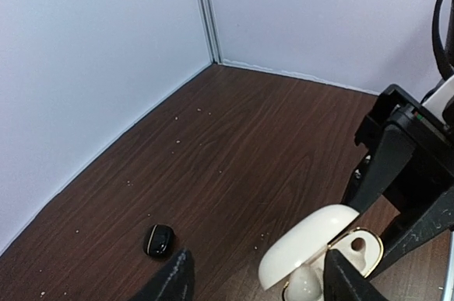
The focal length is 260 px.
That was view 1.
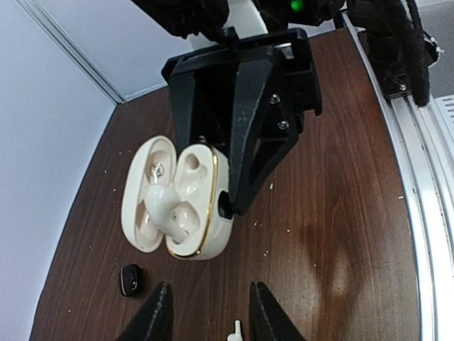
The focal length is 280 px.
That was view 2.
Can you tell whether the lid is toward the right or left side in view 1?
Right
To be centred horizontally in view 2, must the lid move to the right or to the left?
Right
